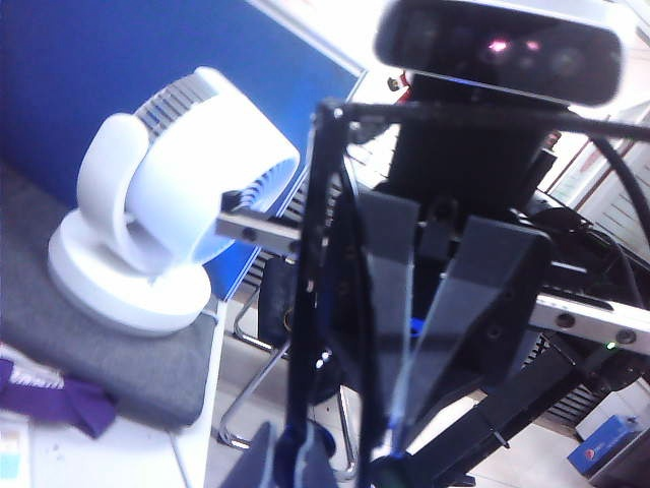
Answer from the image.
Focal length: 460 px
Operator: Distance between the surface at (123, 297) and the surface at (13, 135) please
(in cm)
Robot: They're about 31 cm apart.
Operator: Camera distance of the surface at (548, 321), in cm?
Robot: I'd estimate 16 cm.
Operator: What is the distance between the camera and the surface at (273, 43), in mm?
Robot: Its depth is about 649 mm.
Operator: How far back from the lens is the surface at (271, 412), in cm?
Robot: 208 cm.
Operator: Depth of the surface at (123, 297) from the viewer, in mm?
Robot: 541 mm or so.
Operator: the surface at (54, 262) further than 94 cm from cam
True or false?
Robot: false
